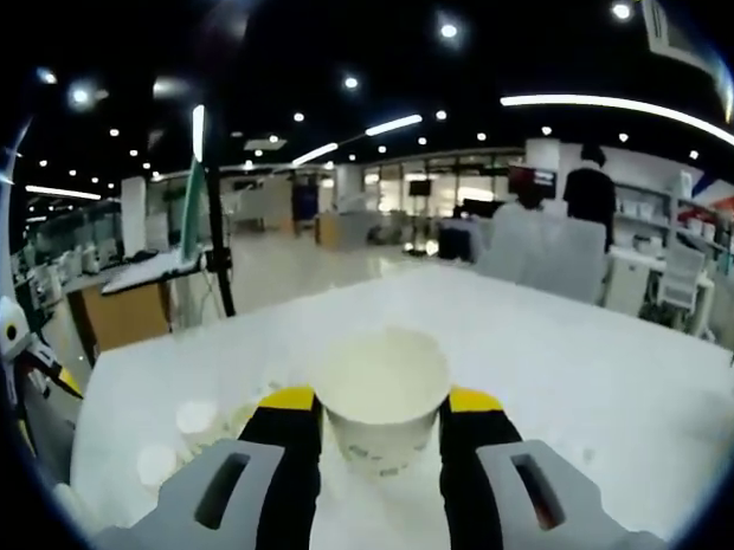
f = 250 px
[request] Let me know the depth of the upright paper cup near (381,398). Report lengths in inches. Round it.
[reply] Around 4 in.
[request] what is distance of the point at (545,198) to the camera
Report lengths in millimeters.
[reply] 2114 mm, roughly.
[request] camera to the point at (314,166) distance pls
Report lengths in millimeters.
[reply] 5144 mm or so.
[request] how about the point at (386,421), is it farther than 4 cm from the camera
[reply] Yes
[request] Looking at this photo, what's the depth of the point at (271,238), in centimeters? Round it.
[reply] The depth is 549 cm.
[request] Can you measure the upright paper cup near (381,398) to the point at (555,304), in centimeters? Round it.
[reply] Roughly 74 cm.
